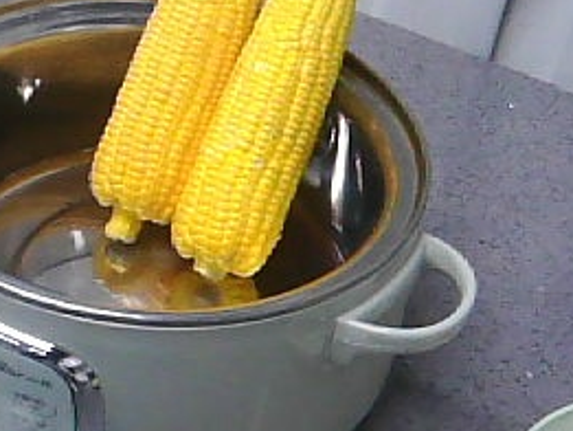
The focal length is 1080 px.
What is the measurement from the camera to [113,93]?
55.8 cm

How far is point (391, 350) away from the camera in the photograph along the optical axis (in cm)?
41.8

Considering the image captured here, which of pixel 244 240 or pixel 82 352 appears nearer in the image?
pixel 82 352

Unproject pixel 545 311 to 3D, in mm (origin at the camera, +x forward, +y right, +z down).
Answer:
(623, 150, 56)

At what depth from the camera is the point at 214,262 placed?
50.5 cm

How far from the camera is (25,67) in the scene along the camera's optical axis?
530mm

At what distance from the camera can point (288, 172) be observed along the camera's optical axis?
19.82 inches

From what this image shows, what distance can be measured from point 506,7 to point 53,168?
1.329 ft

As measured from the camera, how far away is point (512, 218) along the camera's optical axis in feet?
2.259

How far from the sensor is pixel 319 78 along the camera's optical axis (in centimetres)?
50.4

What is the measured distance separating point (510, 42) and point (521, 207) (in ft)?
0.596

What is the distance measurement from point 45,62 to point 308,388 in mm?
215

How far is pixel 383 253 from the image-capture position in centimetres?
43.6

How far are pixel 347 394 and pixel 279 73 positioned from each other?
14.8cm

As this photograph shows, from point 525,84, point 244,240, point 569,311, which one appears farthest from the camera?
point 525,84

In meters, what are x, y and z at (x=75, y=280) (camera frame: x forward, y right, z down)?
(0.536, -0.103, 0.032)

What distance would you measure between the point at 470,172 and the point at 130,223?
0.281 m

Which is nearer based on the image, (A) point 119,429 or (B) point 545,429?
(A) point 119,429

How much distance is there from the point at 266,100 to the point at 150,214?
7.9 centimetres

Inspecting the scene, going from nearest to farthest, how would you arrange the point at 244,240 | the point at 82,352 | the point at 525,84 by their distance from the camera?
1. the point at 82,352
2. the point at 244,240
3. the point at 525,84

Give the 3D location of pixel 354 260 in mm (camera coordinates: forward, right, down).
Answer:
(434, 27, 18)

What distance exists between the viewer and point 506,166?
0.732 meters
